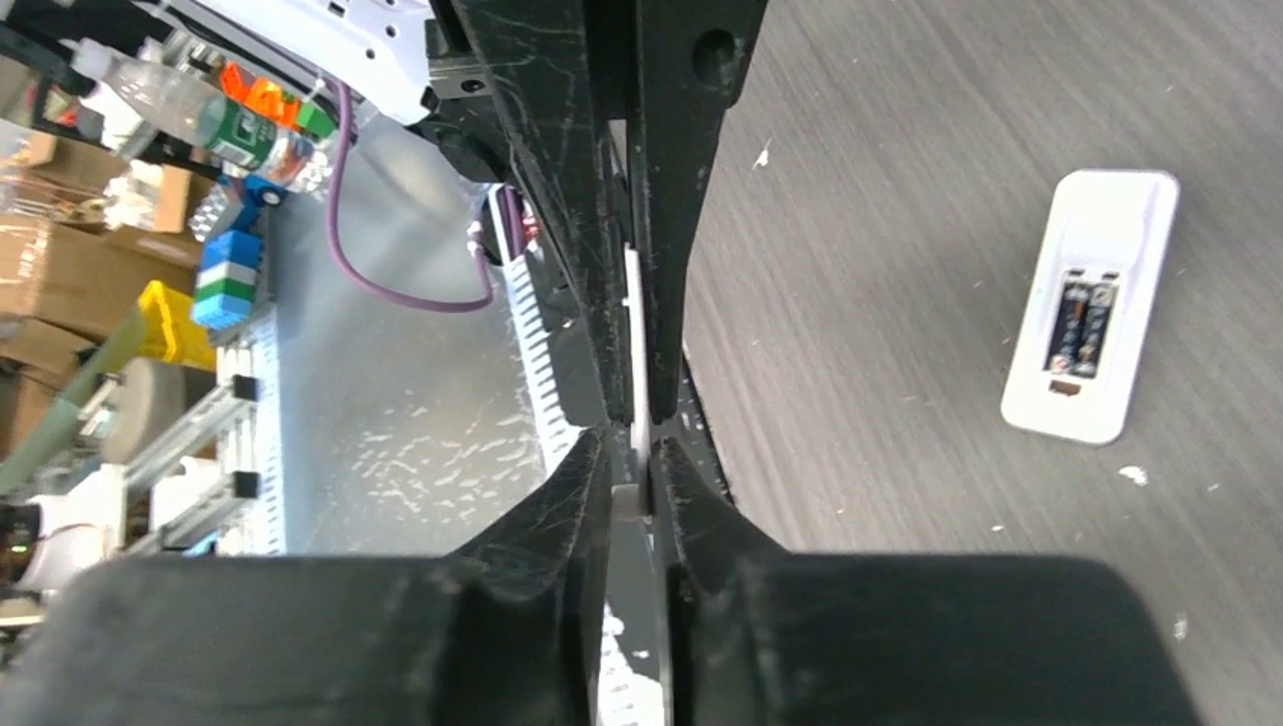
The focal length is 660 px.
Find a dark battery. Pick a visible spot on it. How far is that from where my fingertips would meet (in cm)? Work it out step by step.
Where the fingertips would meet: at (631, 439), depth ≈ 14.9 cm
Dark battery: at (1067, 333), depth ≈ 30.5 cm
Ahead = object depth − fingertip depth = 30.5 − 14.9 = 15.6 cm
Right of the fingertips ≈ 20.2 cm
Down from the fingertips ≈ -3.2 cm
Total distance = √(ahead² + right² + down²) = √(15.6² + 20.2² + (-3.2)²) = 25.7 cm
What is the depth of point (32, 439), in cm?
219.1
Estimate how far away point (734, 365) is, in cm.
42.0
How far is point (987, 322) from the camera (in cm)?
34.4
